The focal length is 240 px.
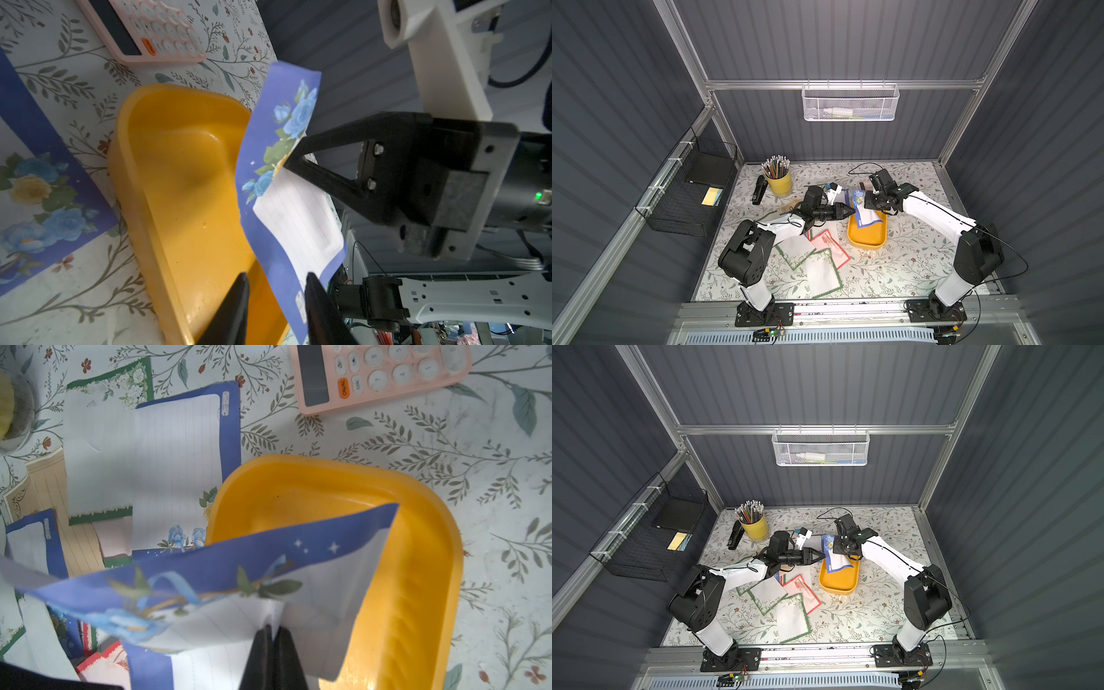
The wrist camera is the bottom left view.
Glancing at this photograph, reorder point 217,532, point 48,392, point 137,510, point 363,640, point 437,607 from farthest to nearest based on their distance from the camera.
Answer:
point 48,392, point 137,510, point 363,640, point 217,532, point 437,607

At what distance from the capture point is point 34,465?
313 millimetres

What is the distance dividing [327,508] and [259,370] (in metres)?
0.147

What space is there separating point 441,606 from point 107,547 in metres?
0.324

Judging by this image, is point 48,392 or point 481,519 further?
point 48,392

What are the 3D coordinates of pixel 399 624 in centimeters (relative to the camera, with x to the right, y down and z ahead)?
(9.9, 7.9, 19.5)

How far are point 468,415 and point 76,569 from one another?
422 millimetres

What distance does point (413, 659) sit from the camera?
169mm

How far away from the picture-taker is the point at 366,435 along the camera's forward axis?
0.214 metres

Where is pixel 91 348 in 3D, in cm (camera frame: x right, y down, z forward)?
(-23.1, -19.7, 29.3)

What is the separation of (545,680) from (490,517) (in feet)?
0.385

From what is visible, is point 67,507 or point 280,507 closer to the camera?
point 280,507

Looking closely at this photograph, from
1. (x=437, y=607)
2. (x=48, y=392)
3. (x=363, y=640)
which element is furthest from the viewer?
(x=48, y=392)

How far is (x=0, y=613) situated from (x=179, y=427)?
0.335 meters

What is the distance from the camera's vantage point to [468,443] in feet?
0.638

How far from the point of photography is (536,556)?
7.25 inches

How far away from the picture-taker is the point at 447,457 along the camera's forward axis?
0.650 feet

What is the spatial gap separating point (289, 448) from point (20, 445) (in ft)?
1.180

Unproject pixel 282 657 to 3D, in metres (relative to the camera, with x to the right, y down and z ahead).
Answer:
(0.002, 0.042, 0.078)

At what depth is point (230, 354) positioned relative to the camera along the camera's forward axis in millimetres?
247

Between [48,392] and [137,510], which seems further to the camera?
[48,392]

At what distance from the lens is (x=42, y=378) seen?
31.2 cm

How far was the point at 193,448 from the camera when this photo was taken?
0.257 meters
